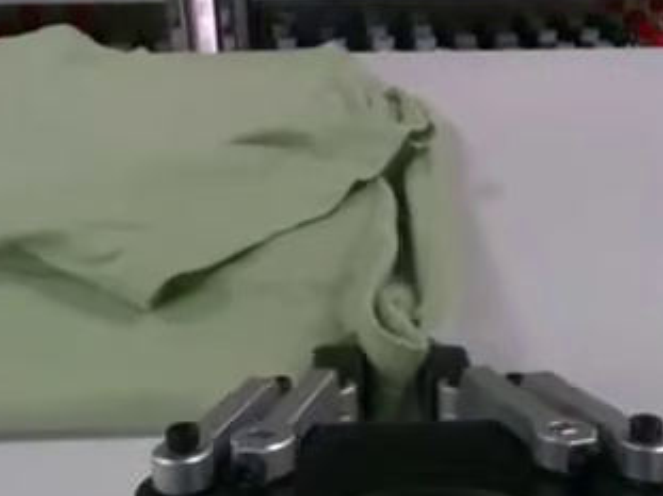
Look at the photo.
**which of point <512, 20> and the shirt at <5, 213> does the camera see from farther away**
Point <512, 20>.

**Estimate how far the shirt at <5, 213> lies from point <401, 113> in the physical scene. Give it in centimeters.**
20.0 centimeters.

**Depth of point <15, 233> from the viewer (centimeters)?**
28.8 centimeters.

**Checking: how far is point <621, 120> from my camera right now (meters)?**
0.396 meters.

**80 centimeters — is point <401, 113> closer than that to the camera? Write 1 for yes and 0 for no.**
1

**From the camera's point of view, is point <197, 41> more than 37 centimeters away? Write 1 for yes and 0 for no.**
1

